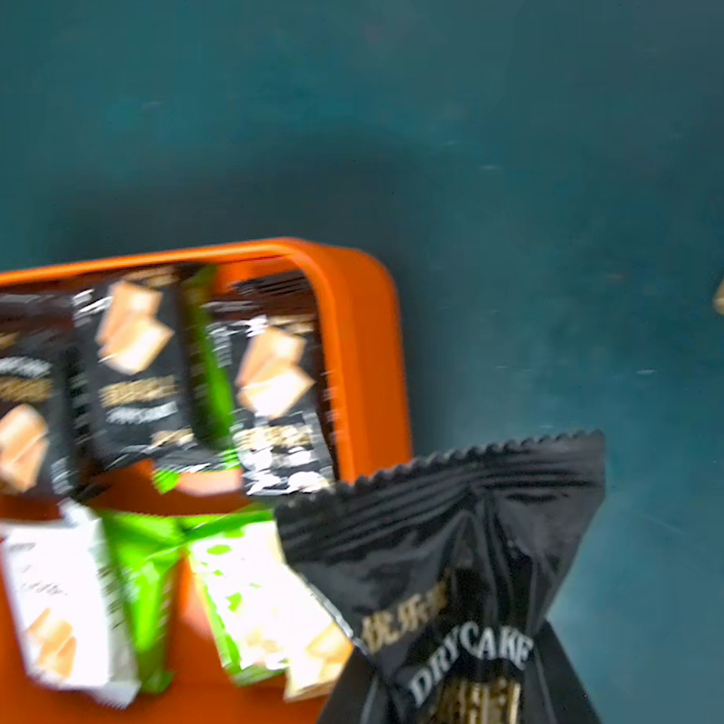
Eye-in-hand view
To slide the black cookie packet near (31, 438) away from the centre of the photo, which side of it should you push on, right or left?
a) right
b) left
a
If a grasp were aimed at the exact centre of this view, on which side of the gripper would the white packet near (53, 557) be, right or left?
a) right
b) left
b
Turning the photo upside down by spinning it 180 degrees, on which side would the white packet near (53, 557) appear, right or left?
a) right
b) left
a
